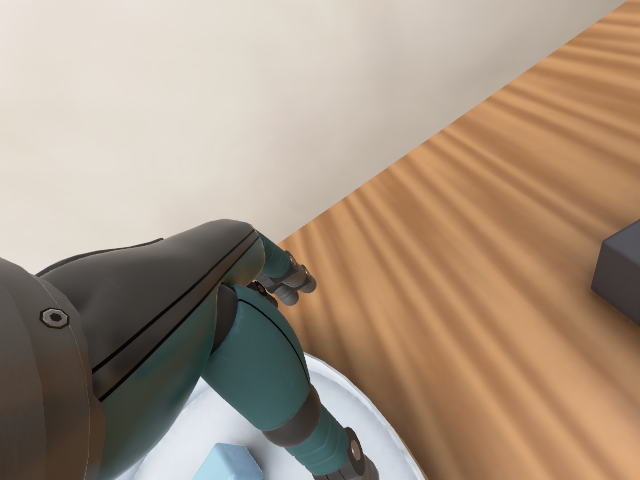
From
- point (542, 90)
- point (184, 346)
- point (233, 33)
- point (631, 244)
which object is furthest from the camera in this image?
point (233, 33)

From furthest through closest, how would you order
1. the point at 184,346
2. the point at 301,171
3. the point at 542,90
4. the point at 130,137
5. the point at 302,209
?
the point at 302,209 → the point at 301,171 → the point at 130,137 → the point at 542,90 → the point at 184,346

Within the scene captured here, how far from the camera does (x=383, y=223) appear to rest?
275 mm

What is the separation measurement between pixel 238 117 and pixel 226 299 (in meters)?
0.689

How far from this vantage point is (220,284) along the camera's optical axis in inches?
3.62

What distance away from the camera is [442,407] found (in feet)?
0.561

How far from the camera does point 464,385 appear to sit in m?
0.172

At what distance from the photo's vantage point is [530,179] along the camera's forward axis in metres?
0.225

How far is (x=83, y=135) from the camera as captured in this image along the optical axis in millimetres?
617

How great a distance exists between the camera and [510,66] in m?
0.804

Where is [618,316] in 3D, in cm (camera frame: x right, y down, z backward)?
(15.8, 4.0, -15.5)

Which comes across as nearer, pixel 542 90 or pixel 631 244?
pixel 631 244

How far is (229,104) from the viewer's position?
66.1cm

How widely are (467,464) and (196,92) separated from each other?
728mm

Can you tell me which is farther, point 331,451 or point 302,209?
point 302,209

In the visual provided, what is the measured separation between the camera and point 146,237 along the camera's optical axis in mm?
805

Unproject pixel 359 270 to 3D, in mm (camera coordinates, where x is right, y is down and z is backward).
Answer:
(35, 27, -258)

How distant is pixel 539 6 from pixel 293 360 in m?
1.042

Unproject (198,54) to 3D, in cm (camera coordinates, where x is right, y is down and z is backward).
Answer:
(-24.4, -37.3, -58.9)

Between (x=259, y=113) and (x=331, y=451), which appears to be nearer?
(x=331, y=451)

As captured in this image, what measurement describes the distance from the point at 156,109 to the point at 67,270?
0.698 meters

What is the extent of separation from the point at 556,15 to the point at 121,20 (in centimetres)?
100.6

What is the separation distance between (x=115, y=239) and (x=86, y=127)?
11.64 inches
